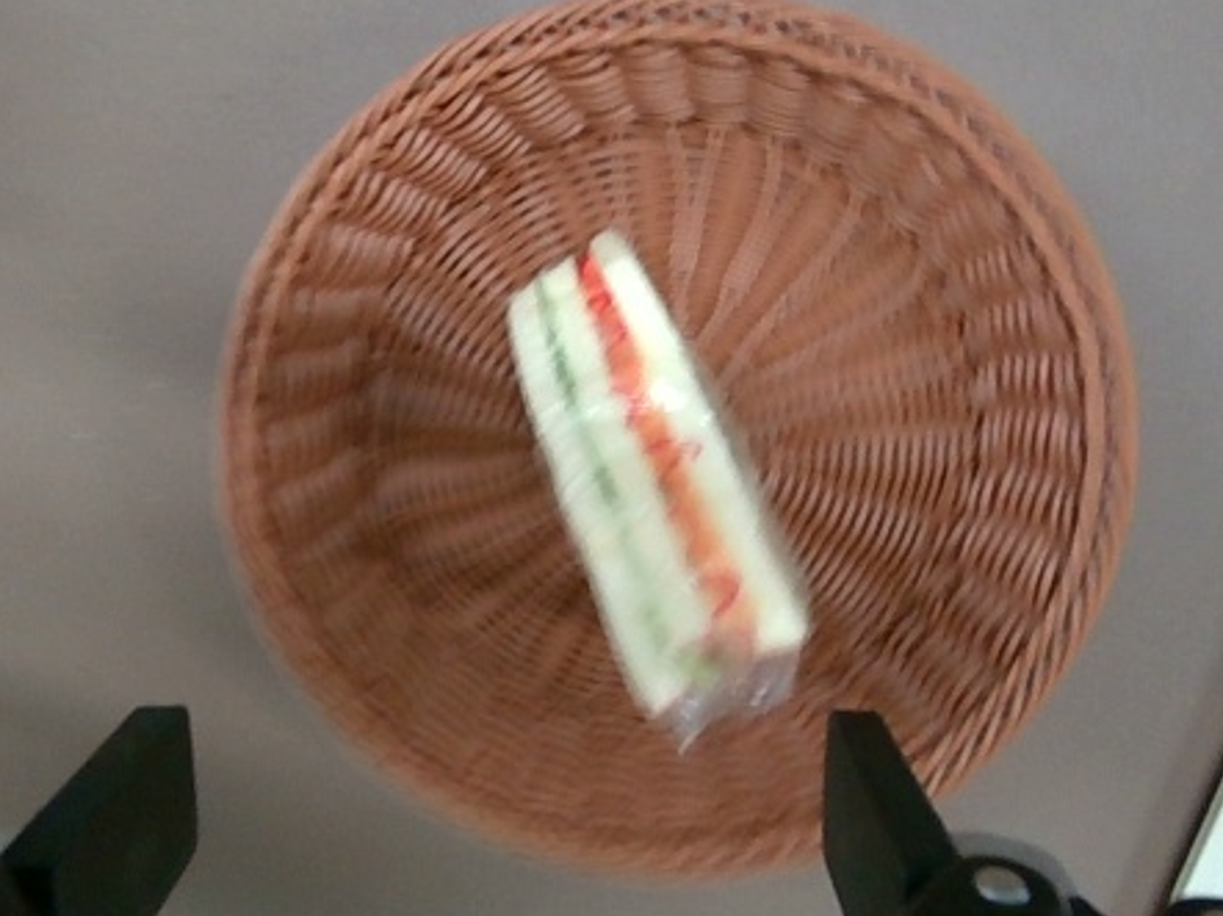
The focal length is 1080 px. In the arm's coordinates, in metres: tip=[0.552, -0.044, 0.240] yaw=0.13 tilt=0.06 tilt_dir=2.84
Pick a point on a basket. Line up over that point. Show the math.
Basket: pixel (922, 175)
Where the gripper would land: (577, 493)
Gap right in the picture ≈ 0.109 m
Gap up in the picture ≈ 0.091 m
Picture right, in the arm's axes = (cos(yaw), sin(yaw)) = (cos(0.13), sin(0.13)) = (0.992, 0.130)
Picture up, in the arm's axes = (-sin(yaw), cos(yaw)) = (-0.130, 0.992)
Move = gap right × picture right + gap up × picture up = 0.109 × (0.992, 0.130) + 0.091 × (-0.130, 0.992) = (0.096, 0.104) m
New position = tip + move = (0.552, -0.044) + (0.096, 0.104) = (0.648, 0.060) m
Distance to move = √(0.096² + 0.104²) = 0.142 m
Lined up before the move (within 0.02 m)? 0.142 ≥ 0.02, so no
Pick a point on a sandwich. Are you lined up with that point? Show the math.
Sandwich: pixel (659, 471)
Where the gripper would land: (577, 493)
Gap right in the picture ≈ 0.023 m
Gap up in the picture ≈ 0.007 m
Picture right, in the arm's axes = (cos(yaw), sin(yaw)) = (cos(0.13), sin(0.13)) = (0.992, 0.130)
Picture up, in the arm's axes = (-sin(yaw), cos(yaw)) = (-0.130, 0.992)
Move = gap right × picture right + gap up × picture up = 0.023 × (0.992, 0.130) + 0.007 × (-0.130, 0.992) = (0.022, 0.010) m
New position = tip + move = (0.552, -0.044) + (0.022, 0.010) = (0.574, -0.034) m
Distance to move = √(0.022² + 0.010²) = 0.024 m
Lined up (within 0.02 m)? 0.024 ≥ 0.02, so no
